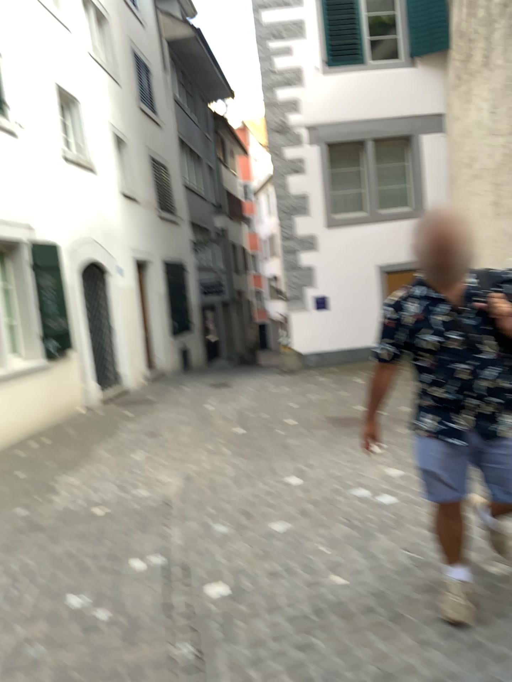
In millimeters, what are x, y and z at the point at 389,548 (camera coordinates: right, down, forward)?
(709, 1137, 2994)

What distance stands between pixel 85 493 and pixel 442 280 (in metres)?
3.71

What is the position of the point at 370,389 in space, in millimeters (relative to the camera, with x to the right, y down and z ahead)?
(513, 246, 2514)

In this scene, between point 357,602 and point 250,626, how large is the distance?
1.59 feet

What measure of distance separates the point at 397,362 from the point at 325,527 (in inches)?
56.7

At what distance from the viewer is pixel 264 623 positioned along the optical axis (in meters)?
2.51

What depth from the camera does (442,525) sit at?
3.02 meters

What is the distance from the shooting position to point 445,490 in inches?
89.1

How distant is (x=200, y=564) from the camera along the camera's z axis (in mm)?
3199

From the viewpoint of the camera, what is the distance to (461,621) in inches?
89.1

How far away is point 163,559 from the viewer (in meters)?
3.36

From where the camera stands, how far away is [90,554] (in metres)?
3.54

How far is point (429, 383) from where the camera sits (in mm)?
2311

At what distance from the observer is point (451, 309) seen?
89.1 inches

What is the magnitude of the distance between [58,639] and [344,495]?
78.0 inches

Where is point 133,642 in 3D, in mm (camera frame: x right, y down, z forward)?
(-536, 1362, 2504)
